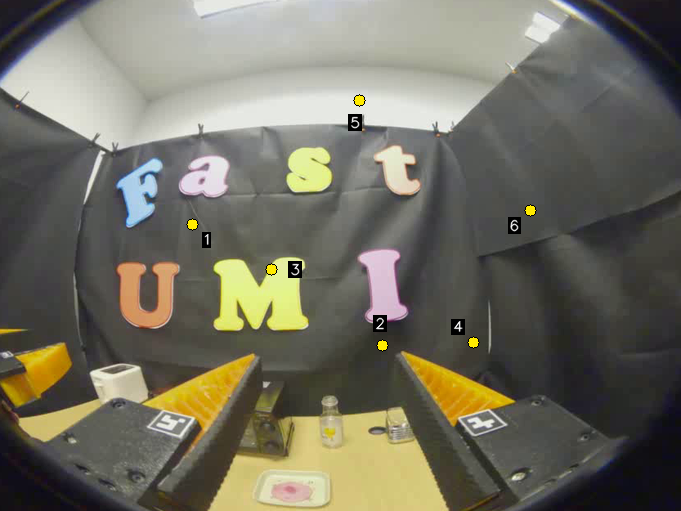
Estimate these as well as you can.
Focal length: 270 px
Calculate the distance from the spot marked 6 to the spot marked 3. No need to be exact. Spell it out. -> nine hundred seventy millimetres
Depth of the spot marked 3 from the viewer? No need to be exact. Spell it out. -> nine hundred fifty-six millimetres
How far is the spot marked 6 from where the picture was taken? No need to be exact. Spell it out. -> seven hundred thirty-four millimetres
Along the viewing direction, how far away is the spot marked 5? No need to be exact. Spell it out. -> one thousand five hundred nineteen millimetres
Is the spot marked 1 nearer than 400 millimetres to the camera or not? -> no
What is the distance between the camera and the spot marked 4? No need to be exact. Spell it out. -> nine hundred ten millimetres
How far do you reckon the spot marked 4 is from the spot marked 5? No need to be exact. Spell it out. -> one thousand seven hundred fifty millimetres
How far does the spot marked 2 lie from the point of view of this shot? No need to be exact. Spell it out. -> nine hundred thirteen millimetres
